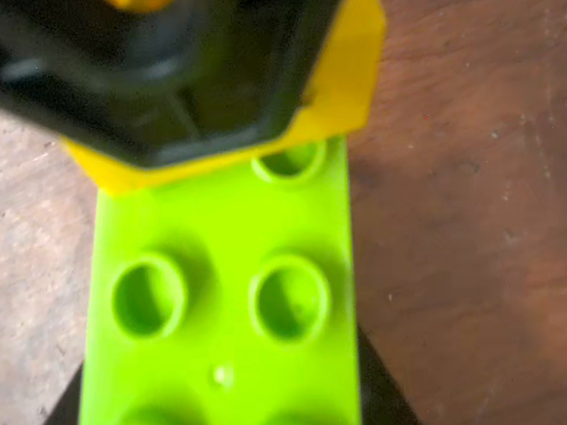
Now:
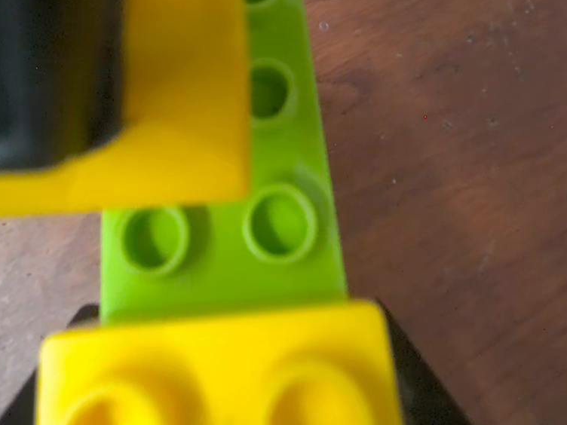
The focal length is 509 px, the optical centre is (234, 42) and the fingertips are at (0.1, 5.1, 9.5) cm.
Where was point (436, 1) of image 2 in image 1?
[460, 82]
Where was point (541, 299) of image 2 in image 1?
out of view
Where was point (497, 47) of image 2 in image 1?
[526, 146]
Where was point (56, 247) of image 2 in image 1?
[23, 329]
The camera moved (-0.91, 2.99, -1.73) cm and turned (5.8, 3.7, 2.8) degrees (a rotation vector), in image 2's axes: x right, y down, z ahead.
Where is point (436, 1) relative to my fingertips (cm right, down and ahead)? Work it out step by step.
Same point in image 1: (460, 82)
Lens distortion: small
With the camera's turn undone = (460, 82) rotated by (-5.8, -3.7, -2.8) degrees = (427, 122)
Shift in y = 122 - 1 = 121 px
Pixels from centre = 122 - 42 = 80 px
Depth = (focal length * move down - pixels from centre * move ahead) / shift = (509 * 2.99 - 80 * (-1.73)) / 121 = (1521.91 - (-138.4)) / 121 = 1660.31 / 121 = 13.7 cm
Right of the camera = (x - centre x) * depth / focal length = (436 - 234) * 13.7 / 509 = 5.4 cm
Down from the camera = (y - centre y) * depth / focal length = (1 - 42) * 13.7 / 509 = -1.1 cm
From the fingertips = (right, down, depth) - fingertips = (5.4, -1.1, 13.7) - (0.1, 5.1, 9.5) = (5.3, -6.2, 4.2) cm
If I closed now, would that point be between the fingertips? no
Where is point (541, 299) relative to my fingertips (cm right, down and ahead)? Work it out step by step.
Same point in image 1: out of view, so can't triangulate
Depth by eye: about 11.3 cm
Right of the camera: about 6.9 cm
Down from the camera: about 5.3 cm
From the fingertips = (right, down, depth) - fingertips = (6.9, 5.3, 11.3) - (0.1, 5.1, 9.5) = (6.8, 0.2, 1.8) cm
If I closed now, would that point be between the fingertips? no
